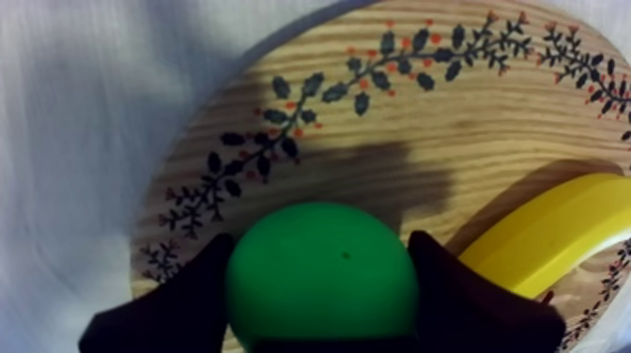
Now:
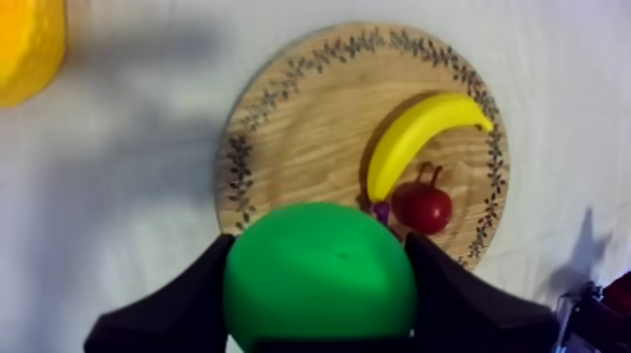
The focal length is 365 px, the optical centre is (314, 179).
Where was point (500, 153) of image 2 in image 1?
[629, 252]
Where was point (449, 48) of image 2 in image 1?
[629, 77]
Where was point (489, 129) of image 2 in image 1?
out of view
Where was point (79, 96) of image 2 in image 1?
out of view
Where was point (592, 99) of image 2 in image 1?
out of view
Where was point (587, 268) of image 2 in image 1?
out of view
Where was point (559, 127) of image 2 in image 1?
out of view
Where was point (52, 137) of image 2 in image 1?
out of view
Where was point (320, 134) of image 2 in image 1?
hidden
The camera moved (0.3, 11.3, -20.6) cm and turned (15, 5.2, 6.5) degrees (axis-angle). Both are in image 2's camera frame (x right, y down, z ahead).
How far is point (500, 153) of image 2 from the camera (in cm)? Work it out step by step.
In image 1: (629, 252)
Lens distortion: too large to triangulate
Estimated depth ≈ 40.7 cm
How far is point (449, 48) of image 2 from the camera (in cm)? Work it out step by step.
In image 1: (629, 77)
Lens distortion: too large to triangulate
Estimated depth ≈ 37.1 cm
